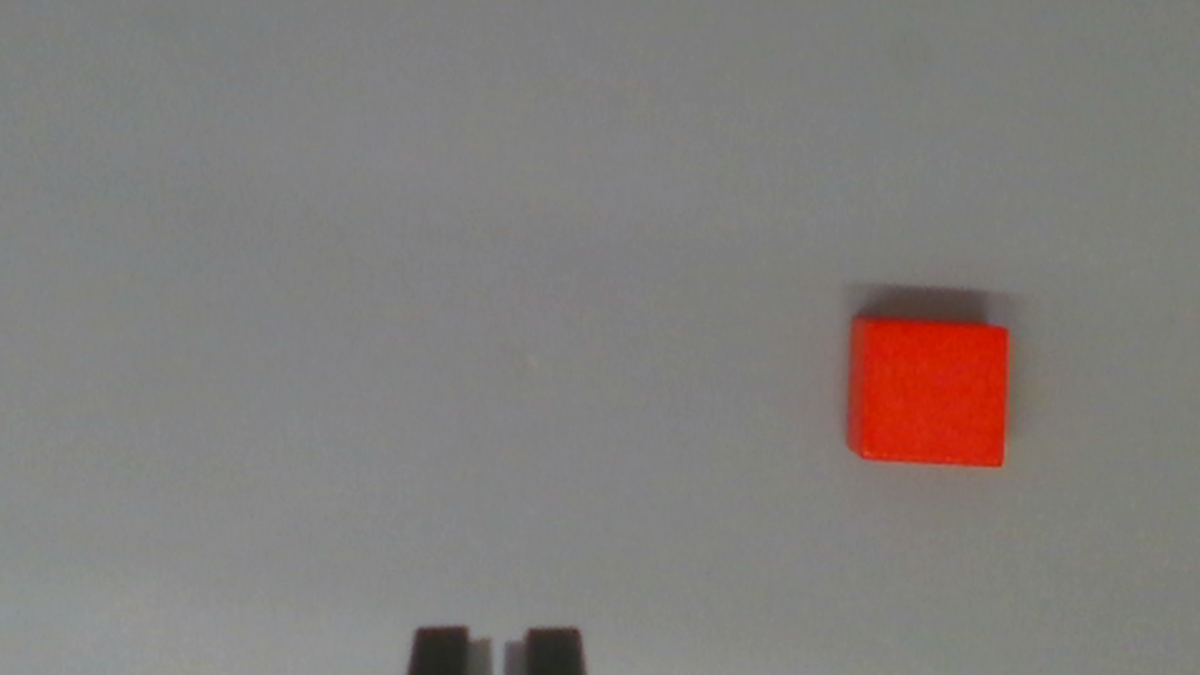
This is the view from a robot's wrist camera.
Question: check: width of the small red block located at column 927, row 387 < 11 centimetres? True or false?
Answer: True.

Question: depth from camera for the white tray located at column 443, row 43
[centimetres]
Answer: Looks like 50.5 centimetres.

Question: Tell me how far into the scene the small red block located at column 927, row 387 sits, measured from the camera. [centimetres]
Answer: Somewhere near 48.1 centimetres.

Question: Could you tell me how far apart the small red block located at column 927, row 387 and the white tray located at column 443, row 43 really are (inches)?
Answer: About 7.4 inches.

